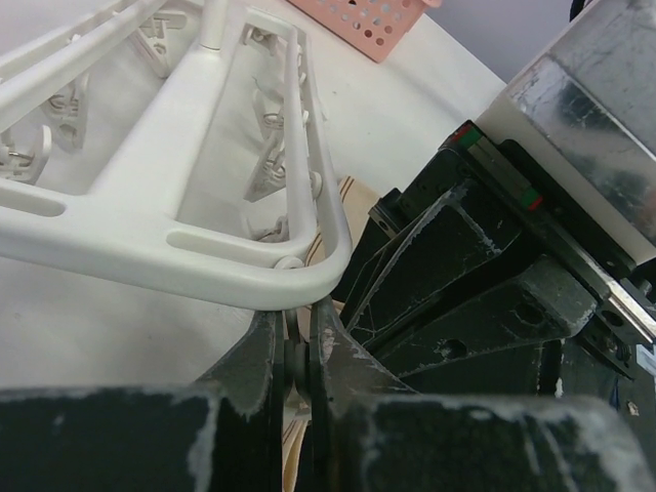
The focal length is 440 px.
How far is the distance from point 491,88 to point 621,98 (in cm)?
59.3

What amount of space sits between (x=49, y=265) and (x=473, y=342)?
12.3 centimetres

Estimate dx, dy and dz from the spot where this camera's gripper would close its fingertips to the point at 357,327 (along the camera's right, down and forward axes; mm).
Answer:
(20, 11, 14)

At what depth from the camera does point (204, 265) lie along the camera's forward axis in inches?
4.24

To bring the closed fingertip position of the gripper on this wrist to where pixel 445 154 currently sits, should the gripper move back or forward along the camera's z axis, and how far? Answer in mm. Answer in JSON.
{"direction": "back", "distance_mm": 19}

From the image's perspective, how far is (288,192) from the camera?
0.160m

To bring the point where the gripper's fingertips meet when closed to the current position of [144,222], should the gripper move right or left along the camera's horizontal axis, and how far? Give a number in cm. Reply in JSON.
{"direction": "left", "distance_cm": 3.9}

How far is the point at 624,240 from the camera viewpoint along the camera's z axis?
4.62 inches

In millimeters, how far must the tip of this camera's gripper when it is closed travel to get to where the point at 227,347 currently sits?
119

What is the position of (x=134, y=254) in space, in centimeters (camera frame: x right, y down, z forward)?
(-4.6, 0.2, 10.3)

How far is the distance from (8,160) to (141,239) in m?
0.073

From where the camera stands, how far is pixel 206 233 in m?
0.120

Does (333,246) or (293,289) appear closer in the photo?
(293,289)

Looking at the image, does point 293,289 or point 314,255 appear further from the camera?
point 314,255

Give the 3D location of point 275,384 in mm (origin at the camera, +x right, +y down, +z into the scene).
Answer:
(-9, 24, 76)

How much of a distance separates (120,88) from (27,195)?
0.230m

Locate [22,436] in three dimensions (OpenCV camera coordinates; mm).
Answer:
(-22, 14, 30)

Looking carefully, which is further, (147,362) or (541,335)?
(147,362)

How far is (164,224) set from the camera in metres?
0.117

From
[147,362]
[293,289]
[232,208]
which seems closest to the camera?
[293,289]

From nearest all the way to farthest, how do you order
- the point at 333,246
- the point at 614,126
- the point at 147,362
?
the point at 614,126
the point at 333,246
the point at 147,362

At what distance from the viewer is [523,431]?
0.105 feet

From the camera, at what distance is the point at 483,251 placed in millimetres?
123

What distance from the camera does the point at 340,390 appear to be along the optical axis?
7.3 cm

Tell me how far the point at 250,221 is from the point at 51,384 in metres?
0.150

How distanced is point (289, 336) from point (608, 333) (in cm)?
41.9

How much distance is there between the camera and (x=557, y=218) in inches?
4.98
